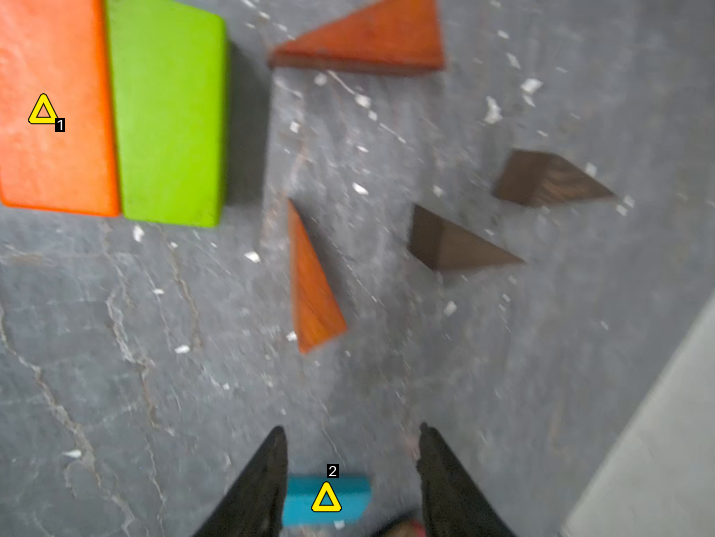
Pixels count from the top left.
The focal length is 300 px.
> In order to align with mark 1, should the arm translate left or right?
Left
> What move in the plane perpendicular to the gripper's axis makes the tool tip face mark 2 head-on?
Left: 24 mm and down: 145 mm
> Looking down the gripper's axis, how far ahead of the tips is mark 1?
Around 27 mm
